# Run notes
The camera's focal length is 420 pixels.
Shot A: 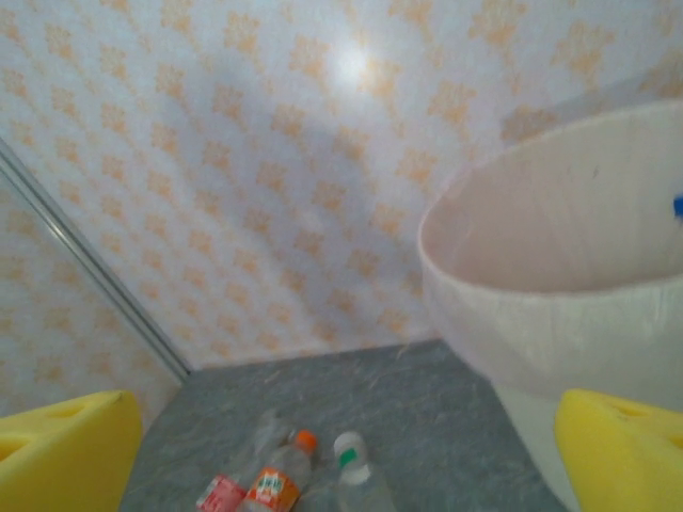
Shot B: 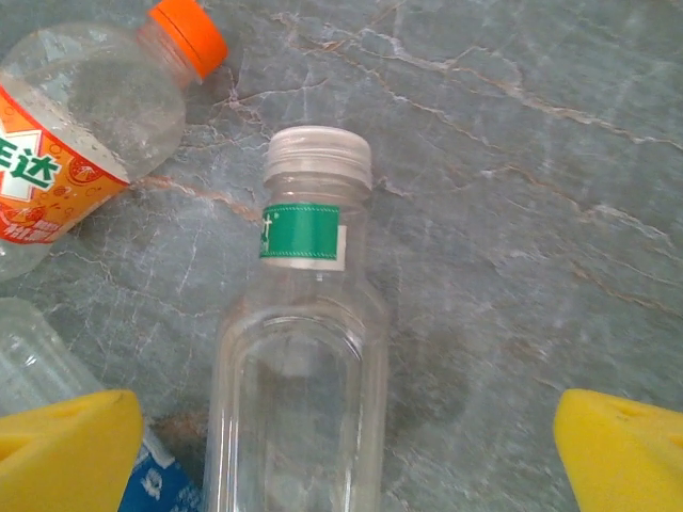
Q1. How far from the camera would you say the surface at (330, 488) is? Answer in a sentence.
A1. It's roughly 12.6 centimeters from the lens.

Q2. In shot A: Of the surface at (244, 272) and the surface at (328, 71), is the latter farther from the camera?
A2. No

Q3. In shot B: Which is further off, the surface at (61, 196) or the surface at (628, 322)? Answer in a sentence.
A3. It's the surface at (628, 322).

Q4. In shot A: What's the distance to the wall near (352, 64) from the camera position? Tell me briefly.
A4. Roughly 51.3 centimeters from the viewpoint.

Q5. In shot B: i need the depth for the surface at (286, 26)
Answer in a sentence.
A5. The surface at (286, 26) sits about 19.9 centimeters away.

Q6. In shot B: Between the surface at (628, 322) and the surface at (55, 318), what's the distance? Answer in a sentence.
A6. I'd say 25.5 centimeters.

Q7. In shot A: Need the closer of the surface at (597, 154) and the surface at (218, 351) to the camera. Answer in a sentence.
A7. That's the surface at (597, 154).

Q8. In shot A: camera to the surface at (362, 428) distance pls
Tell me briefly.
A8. 60.0 centimeters, roughly.

